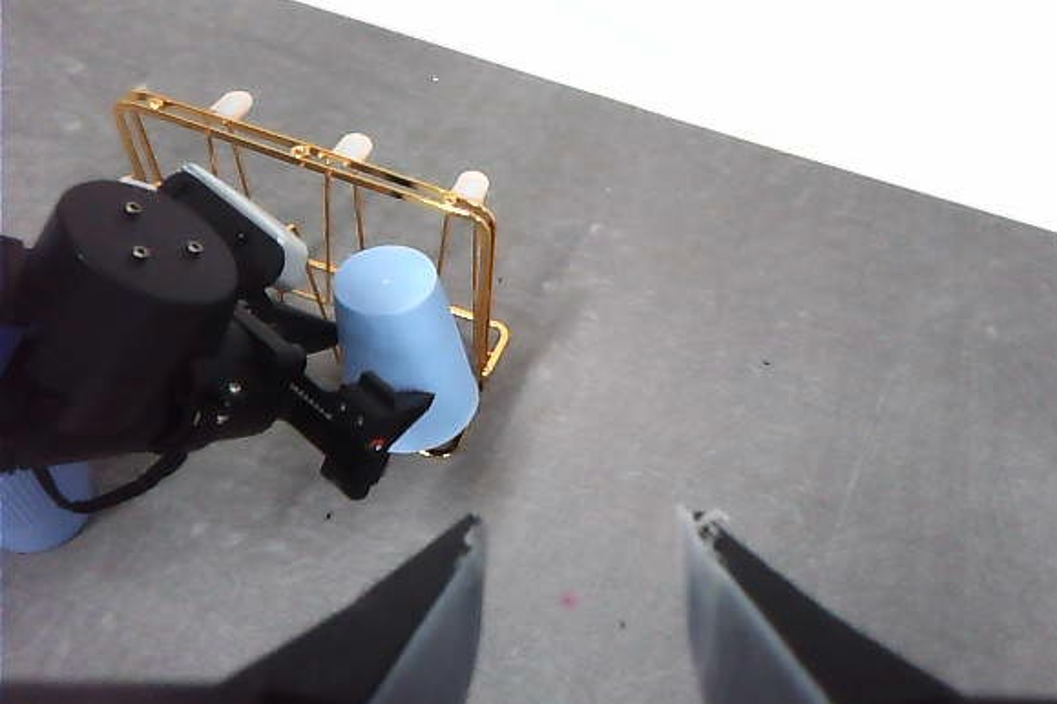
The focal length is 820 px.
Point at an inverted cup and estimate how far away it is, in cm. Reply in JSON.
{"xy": [406, 360], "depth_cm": 45.2}
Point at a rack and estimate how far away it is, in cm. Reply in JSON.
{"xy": [313, 154], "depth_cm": 46.1}
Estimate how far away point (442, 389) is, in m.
0.48
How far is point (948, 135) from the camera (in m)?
0.78
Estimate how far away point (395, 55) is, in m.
0.80
